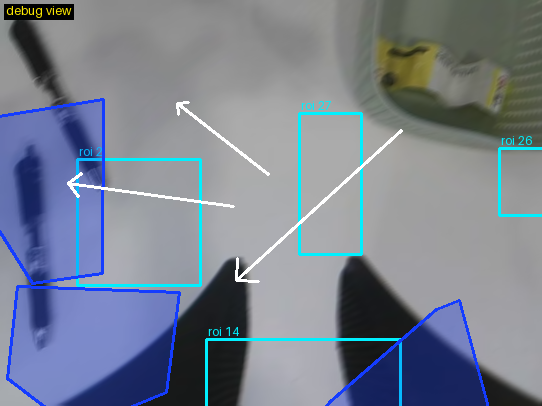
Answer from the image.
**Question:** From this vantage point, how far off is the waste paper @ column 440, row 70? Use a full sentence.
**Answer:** The waste paper @ column 440, row 70 appears at a camera distance of 35.8cm.

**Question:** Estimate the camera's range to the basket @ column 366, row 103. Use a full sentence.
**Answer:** The z-distance from the camera to the basket @ column 366, row 103 is 33.0cm.

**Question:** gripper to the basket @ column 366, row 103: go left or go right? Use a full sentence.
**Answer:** Measured against the claw, the basket @ column 366, row 103 lies right.

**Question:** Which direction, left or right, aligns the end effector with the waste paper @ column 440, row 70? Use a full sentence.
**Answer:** Relative to the gripper, the waste paper @ column 440, row 70 is on the right.

